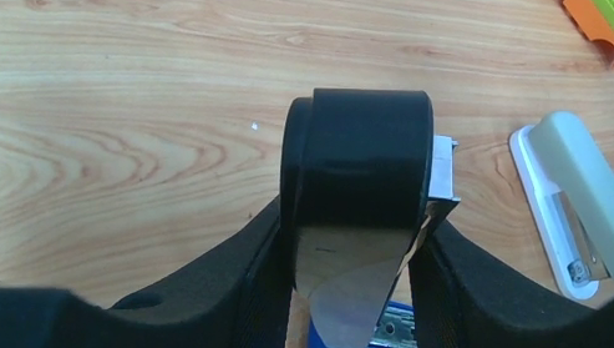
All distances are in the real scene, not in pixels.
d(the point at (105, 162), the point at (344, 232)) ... 148 mm
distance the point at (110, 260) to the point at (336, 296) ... 113 mm
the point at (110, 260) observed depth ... 211 mm
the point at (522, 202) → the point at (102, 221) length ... 230 mm
